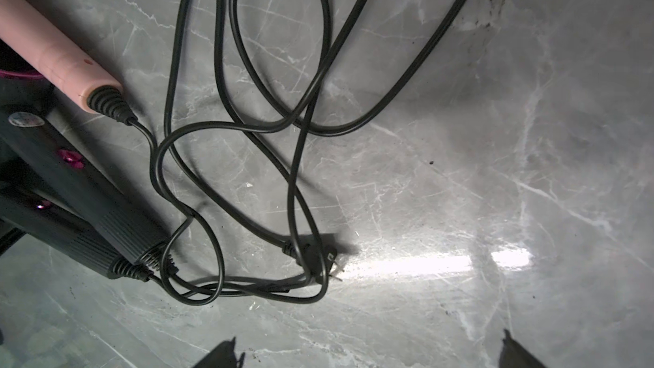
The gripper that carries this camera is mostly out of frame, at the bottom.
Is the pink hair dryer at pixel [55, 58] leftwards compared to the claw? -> Yes
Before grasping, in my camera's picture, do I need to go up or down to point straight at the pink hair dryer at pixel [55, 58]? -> Up
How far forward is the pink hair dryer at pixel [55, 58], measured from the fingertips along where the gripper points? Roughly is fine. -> 7 inches
